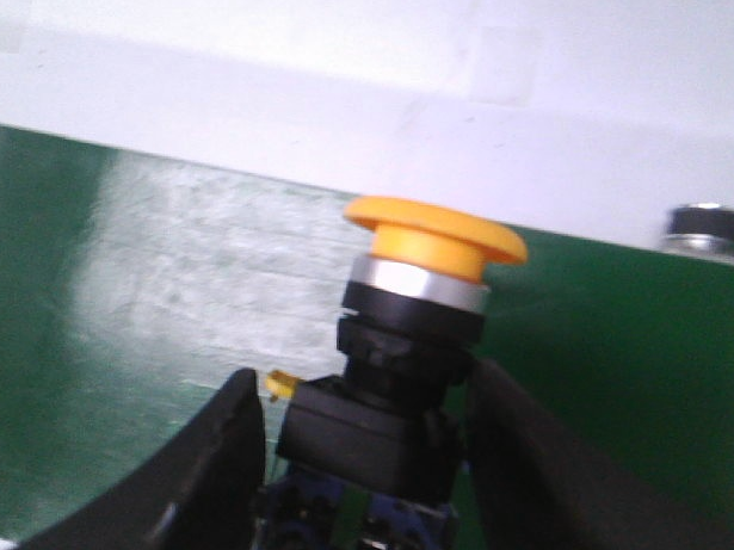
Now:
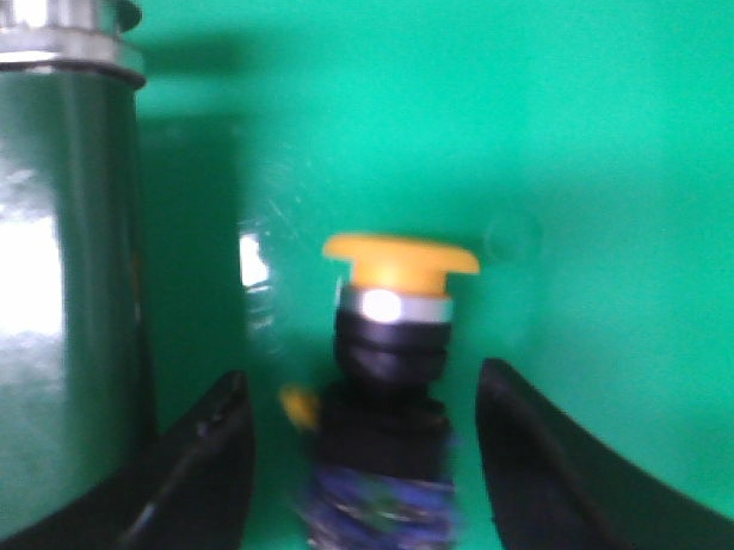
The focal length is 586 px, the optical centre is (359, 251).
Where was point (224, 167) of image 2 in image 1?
out of view
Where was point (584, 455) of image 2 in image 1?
on the gripper
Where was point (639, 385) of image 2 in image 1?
out of view
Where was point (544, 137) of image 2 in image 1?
out of view
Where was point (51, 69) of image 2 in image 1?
out of view
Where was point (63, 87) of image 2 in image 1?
out of view
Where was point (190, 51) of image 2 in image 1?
out of view
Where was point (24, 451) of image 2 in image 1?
out of view
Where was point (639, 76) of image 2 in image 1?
out of view
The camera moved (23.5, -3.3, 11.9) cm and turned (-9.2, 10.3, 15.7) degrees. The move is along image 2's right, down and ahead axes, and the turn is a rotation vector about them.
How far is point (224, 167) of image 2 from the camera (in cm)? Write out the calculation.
Match in image 1: out of view, so can't triangulate
Depth ≈ 16.5 cm
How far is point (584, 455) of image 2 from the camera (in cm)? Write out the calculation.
Match in image 1: it moves with the camera, so can't triangulate
Depth ≈ 8.0 cm
